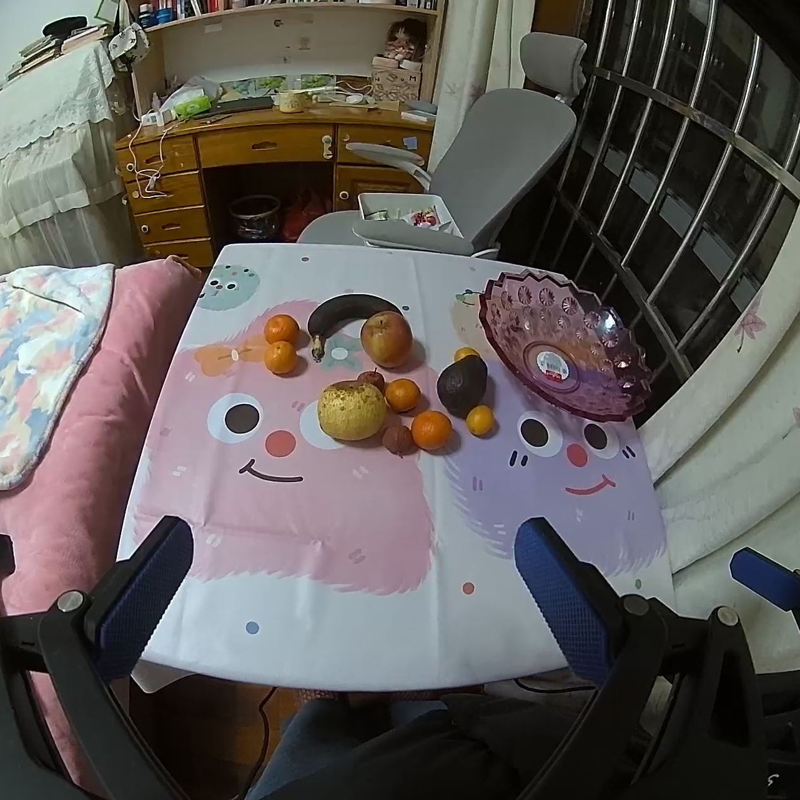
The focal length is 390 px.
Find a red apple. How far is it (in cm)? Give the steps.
Position in the image: (386, 339)
Edge pixels: (375, 314), (400, 365)
Apparent span = √((400 - 375)² + (365 - 314)²) = 57 px
True span ≈ 6.9 cm
Distance = focal length · true span / apparent span = 390 · 6.9 / 57 = 47.2 cm
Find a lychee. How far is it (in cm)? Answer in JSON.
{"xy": [398, 439], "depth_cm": 40.5}
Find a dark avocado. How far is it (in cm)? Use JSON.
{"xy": [461, 385], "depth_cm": 42.0}
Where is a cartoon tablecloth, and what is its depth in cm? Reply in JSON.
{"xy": [351, 538], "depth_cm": 36.7}
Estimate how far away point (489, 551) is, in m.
0.361
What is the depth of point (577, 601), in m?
0.072
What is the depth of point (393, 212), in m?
1.019
